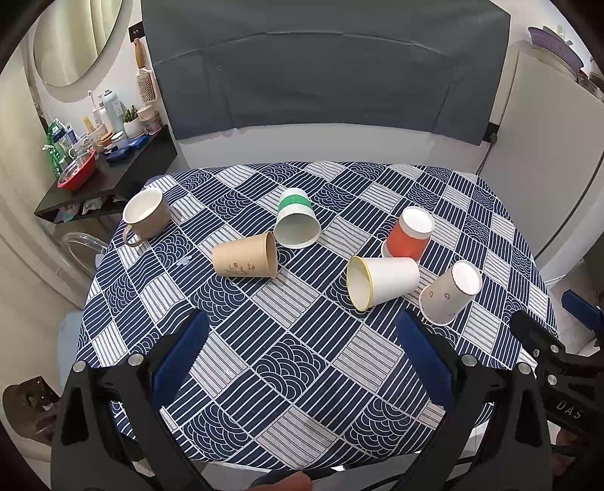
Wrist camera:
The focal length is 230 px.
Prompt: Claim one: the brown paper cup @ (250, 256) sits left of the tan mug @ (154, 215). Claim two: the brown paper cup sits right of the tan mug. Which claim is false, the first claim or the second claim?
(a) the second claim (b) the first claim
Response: (b)

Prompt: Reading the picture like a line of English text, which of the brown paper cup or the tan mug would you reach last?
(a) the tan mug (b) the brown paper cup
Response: (b)

